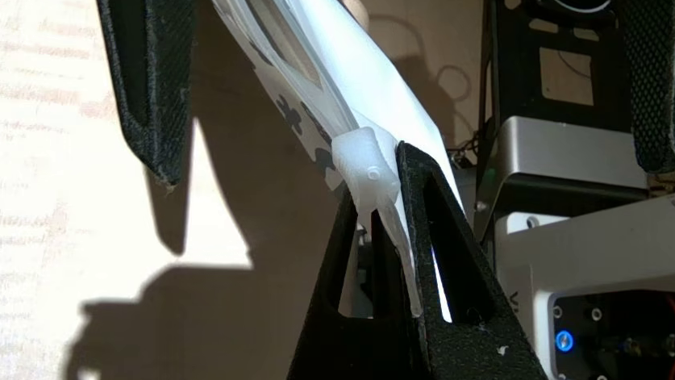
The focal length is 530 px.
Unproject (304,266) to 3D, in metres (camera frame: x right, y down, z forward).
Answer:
(-0.014, 0.033, 0.227)

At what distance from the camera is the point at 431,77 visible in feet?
3.793

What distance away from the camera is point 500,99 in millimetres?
451

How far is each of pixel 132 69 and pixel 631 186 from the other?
463mm

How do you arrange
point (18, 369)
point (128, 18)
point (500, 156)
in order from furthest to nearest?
point (500, 156), point (18, 369), point (128, 18)

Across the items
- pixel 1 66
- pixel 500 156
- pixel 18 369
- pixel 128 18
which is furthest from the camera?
pixel 500 156

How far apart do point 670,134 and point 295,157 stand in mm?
165

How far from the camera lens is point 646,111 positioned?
9.9cm

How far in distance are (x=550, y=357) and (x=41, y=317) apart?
326 millimetres

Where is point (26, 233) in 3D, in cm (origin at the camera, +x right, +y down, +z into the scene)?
(-11.7, 1.6, 19.9)

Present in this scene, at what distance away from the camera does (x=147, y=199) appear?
0.215m

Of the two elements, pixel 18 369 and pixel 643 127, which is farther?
pixel 18 369

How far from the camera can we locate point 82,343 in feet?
0.642

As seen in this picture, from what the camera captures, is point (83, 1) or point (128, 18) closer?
point (128, 18)

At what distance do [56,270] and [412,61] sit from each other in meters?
1.039

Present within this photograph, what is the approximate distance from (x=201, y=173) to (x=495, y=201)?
0.953 ft

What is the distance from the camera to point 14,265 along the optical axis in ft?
0.642

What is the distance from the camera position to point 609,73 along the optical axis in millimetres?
489

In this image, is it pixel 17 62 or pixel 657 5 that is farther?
pixel 17 62

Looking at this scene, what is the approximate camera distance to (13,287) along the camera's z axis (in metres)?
0.194

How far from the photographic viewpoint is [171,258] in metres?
0.212

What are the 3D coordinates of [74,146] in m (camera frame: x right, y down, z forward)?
(-0.105, -0.018, 0.211)

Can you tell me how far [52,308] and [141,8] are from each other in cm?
14.8
